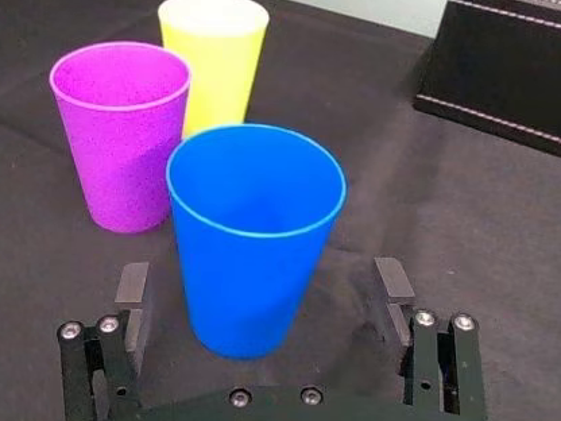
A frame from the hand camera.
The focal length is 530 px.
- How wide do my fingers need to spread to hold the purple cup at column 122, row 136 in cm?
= 5.5
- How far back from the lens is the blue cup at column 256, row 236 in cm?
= 16.1
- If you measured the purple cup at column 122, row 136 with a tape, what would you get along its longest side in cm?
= 9.3
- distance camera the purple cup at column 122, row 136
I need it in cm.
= 22.9
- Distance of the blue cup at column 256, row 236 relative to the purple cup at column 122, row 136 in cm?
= 9.3
